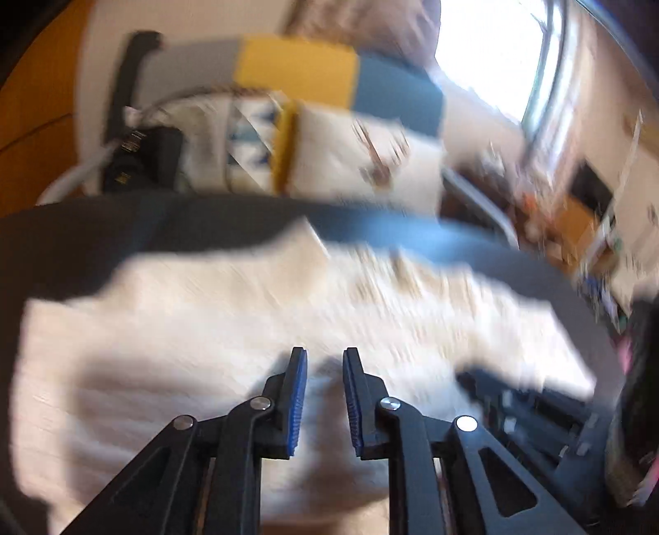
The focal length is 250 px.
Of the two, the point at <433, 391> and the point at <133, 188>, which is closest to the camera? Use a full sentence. Between the point at <433, 391> and the point at <133, 188>, the one that comes first in depth is the point at <433, 391>.
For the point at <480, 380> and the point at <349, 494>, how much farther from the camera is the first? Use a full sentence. How much farther the point at <480, 380> is than the point at <349, 494> from the camera: 5 centimetres.
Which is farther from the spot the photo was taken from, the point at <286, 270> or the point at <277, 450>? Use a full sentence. Between the point at <286, 270> and the point at <277, 450>, the more distant from the lens is the point at <286, 270>.
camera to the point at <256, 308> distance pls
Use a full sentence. From the lens, the point at <256, 308> is about 16 centimetres away.
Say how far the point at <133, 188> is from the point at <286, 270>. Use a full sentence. In the real scene, the point at <133, 188> and the point at <286, 270> are separated by 61 centimetres, point to point.
